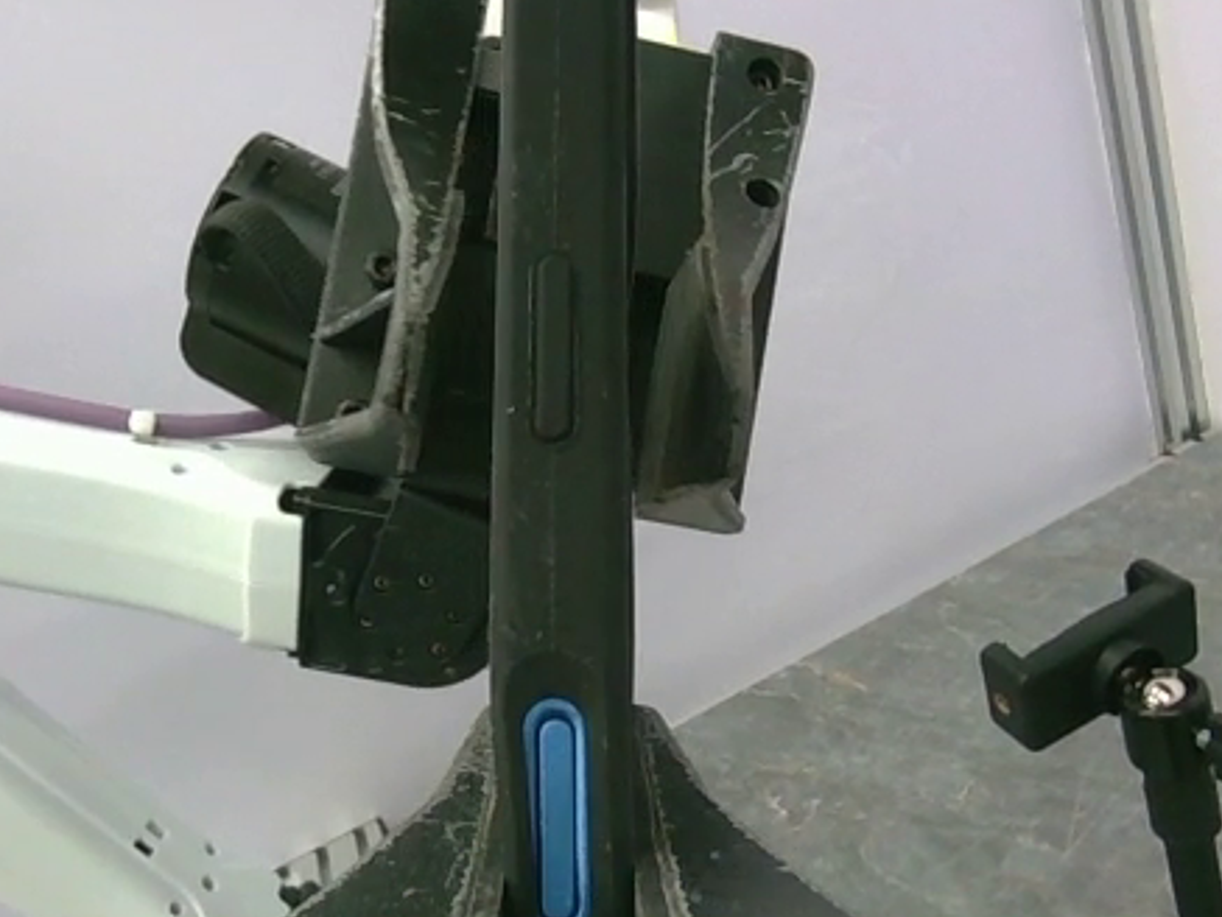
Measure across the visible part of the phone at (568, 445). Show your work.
Real size ≈ 1.1 cm
Edges: (496, 445), (627, 445)
Apparent size = 627 - 496 = 131 px
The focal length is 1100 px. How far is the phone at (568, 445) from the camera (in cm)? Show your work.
Distance from the camera = focal length * real size / apparent size = 1100 * 1.1 / 131 = 9.2 cm
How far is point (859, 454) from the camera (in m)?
0.837
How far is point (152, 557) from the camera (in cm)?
33.6
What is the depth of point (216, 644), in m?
0.730
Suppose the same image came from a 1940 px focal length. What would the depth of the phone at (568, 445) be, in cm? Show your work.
Distance from the camera = focal length * real size / apparent size = 1940 * 1.1 / 131 = 16.3 cm
